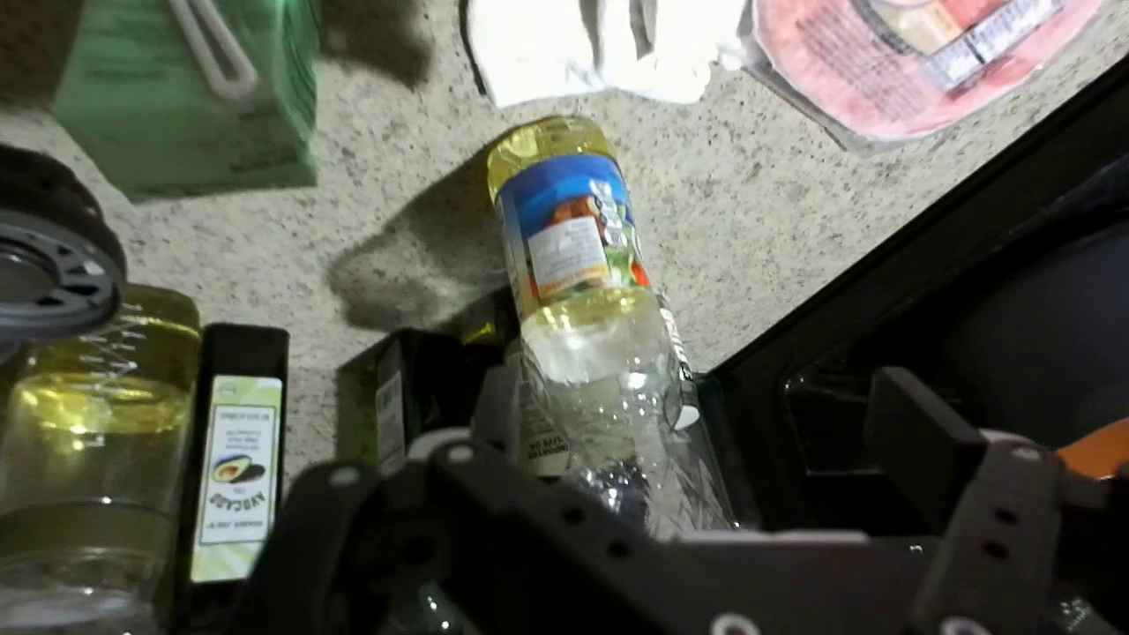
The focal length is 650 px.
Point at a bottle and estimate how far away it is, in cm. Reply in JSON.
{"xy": [578, 349], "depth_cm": 31.5}
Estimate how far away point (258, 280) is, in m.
0.42
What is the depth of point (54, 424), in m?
0.34
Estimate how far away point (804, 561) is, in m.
0.09
